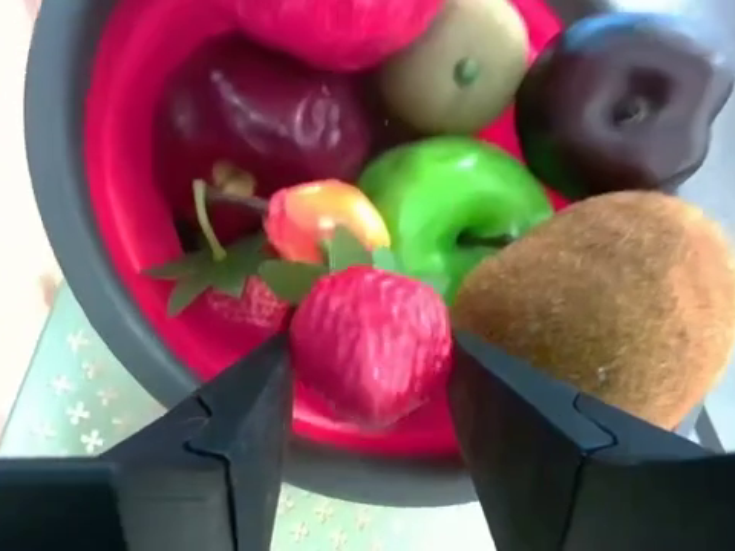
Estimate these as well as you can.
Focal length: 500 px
**Question:** The point at (356, 331) and the point at (250, 210): which one is nearer to the camera?
**Answer:** The point at (356, 331).

**Question:** I need the actual distance from the point at (348, 260) to the point at (708, 57), not the on-screen one. Roughly is fine. Don't use digits.
**Answer:** Eleven centimetres.

**Question:** Identify the one closer to the camera: the point at (708, 57) or the point at (348, 260).
**Answer:** The point at (348, 260).

**Question:** Looking at this photo, what's the depth of the point at (385, 305)? Roughly is fine. Don't use digits.
**Answer:** Ten centimetres.

**Question:** Estimate how far the point at (356, 331) lies from the point at (326, 374) in the physical scene. Roughly is fine. Don't use digits.
**Answer:** One centimetre.

**Question:** Is the camera more than 20 centimetres away from the point at (326, 374)?
**Answer:** No.

**Question:** Please report the distance between the lens and the point at (137, 178). Roughly is fine. Don't use digits.
**Answer:** Fourteen centimetres.

